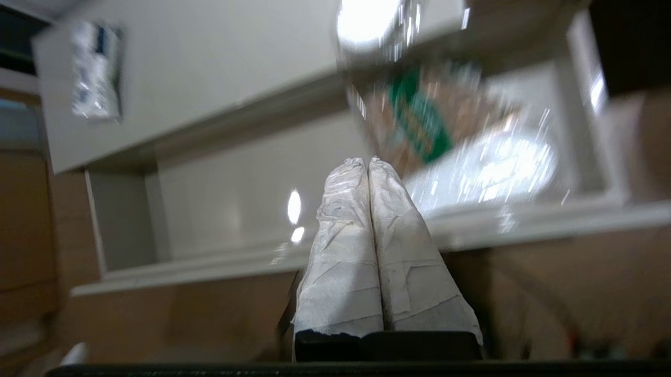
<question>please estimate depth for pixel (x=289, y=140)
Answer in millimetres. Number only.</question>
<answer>808</answer>
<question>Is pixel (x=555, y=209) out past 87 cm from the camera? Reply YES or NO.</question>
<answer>NO.</answer>
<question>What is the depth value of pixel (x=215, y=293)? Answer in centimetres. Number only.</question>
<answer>140.1</answer>
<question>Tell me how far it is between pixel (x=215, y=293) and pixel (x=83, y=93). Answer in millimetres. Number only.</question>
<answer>906</answer>
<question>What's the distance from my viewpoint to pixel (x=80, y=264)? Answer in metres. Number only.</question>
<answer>1.756</answer>
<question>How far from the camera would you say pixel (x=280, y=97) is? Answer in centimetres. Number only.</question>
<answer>60.7</answer>
